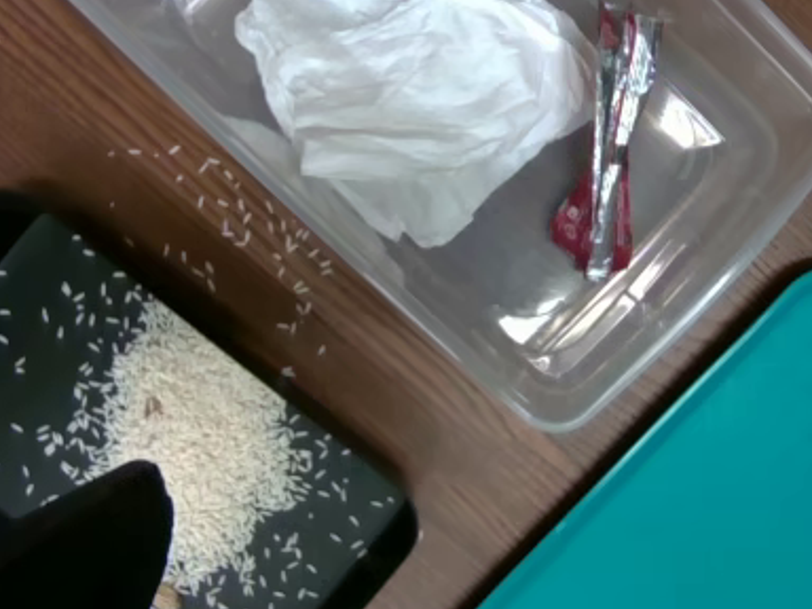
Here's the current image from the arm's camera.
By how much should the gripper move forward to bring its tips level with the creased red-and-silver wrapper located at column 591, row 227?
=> 9.3 inches
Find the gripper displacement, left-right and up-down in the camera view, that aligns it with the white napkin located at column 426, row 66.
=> Left 1.5 inches, up 0.4 inches
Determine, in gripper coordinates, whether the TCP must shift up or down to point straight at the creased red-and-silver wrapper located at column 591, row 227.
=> Down
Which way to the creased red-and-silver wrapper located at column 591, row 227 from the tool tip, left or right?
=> Right
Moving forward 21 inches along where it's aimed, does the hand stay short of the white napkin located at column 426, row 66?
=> No
